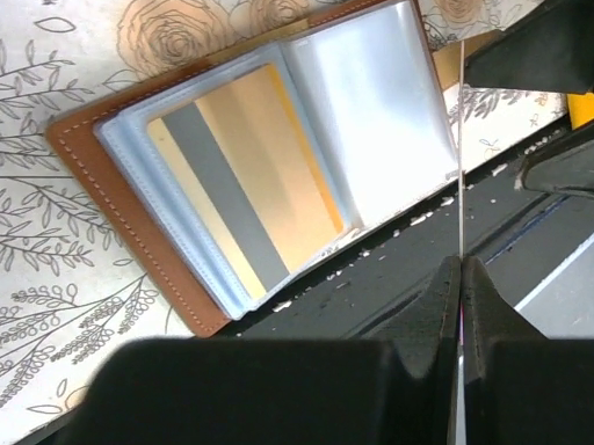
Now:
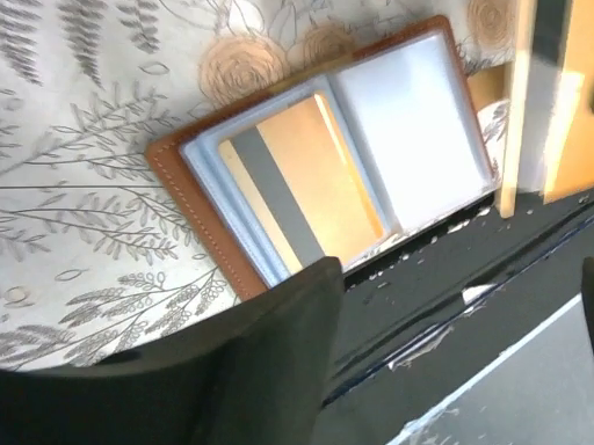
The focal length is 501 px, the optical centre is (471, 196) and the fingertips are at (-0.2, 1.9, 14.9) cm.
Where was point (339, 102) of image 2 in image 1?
[293, 76]
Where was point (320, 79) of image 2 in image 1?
[271, 48]
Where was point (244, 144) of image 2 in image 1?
[179, 124]
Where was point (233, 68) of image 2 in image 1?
[162, 30]
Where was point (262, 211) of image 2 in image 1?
[204, 206]
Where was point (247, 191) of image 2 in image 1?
[185, 183]
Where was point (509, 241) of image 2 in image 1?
[473, 232]
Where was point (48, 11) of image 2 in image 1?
out of view
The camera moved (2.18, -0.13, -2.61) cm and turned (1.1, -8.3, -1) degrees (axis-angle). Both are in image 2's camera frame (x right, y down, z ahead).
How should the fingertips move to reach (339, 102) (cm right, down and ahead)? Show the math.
Match in image 1: (293, 76)
Lens distortion: small
Without the rotation = (293, 76) rotated by (-1.1, 8.3, 1) degrees = (374, 88)
Shift in x = 374 − 339 = 35 px
Pixels from centre = 374 − 471 = -97 px
Depth = (focal length × move right − pixels from centre × move ahead) ÷ shift = (501 × 2.18 − (-97) × (-2.61)) ÷ 35 = (1092.18 − 253.17) ÷ 35 = 839.01 ÷ 35 = 24.0 cm
Right of the camera = (x − centre x) × depth ÷ focal length = (339 − 471) × 24.0 ÷ 501 = -6.3 cm
Down from the camera = (y − centre y) × depth ÷ focal length = (102 − 196) × 24.0 ÷ 501 = -4.5 cm
Offset = (right, down, depth) − fingertips = (-6.3, -4.5, 24.0) − (-0.2, 1.9, 14.9) = (-6.1, -6.4, 9.1) cm
Would the fingertips close on that exact spot? no
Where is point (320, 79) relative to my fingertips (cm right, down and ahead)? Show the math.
Match in image 1: (271, 48)
Lens distortion: small
Without the rotation = (271, 48) rotated by (-1.1, 8.3, 1) degrees = (354, 62)
Shift in x = 354 − 320 = 34 px
Pixels from centre = 354 − 471 = -117 px
Depth = (focal length × move right − pixels from centre × move ahead) ÷ shift = (501 × 2.18 − (-117) × (-2.61)) ÷ 34 = (1092.18 − 305.37) ÷ 34 = 786.81 ÷ 34 = 23.1 cm
Right of the camera = (x − centre x) × depth ÷ focal length = (320 − 471) × 23.1 ÷ 501 = -7.0 cm
Down from the camera = (y − centre y) × depth ÷ focal length = (79 − 196) × 23.1 ÷ 501 = -5.4 cm
Offset = (right, down, depth) − fingertips = (-7.0, -5.4, 23.1) − (-0.2, 1.9, 14.9) = (-6.8, -7.3, 8.2) cm
Would the fingertips close on that exact spot? no
